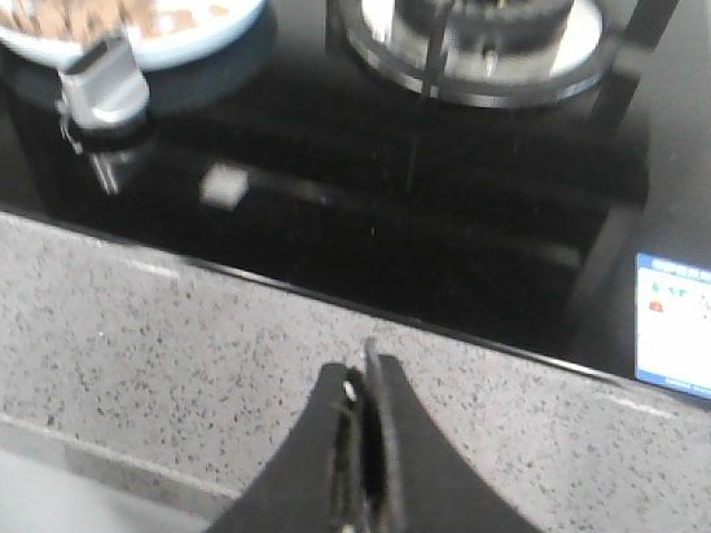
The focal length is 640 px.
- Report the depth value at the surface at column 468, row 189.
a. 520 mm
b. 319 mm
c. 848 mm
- b
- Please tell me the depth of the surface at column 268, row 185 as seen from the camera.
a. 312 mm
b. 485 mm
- a
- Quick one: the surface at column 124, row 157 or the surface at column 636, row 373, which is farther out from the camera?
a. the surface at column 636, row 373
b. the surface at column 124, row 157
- b
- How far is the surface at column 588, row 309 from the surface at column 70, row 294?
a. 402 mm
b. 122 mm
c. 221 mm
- c
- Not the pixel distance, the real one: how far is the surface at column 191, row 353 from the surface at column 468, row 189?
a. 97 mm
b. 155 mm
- b
